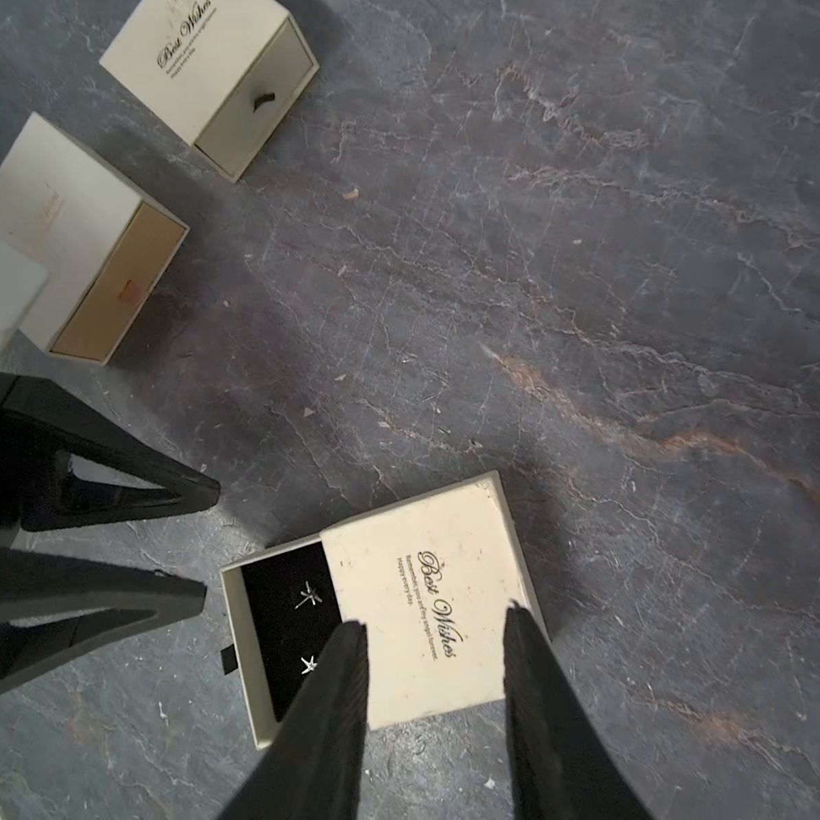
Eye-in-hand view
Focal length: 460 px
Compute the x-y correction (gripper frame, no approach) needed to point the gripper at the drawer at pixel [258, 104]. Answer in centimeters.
left: 9.2 centimeters, up: 10.9 centimeters
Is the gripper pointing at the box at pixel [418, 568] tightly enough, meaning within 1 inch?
no
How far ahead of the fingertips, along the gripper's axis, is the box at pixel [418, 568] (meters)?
0.079 meters
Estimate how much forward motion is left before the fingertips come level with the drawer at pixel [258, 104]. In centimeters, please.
21.7 centimeters
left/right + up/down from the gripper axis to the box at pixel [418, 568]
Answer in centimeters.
left: 0.6 centimeters, down: 5.7 centimeters
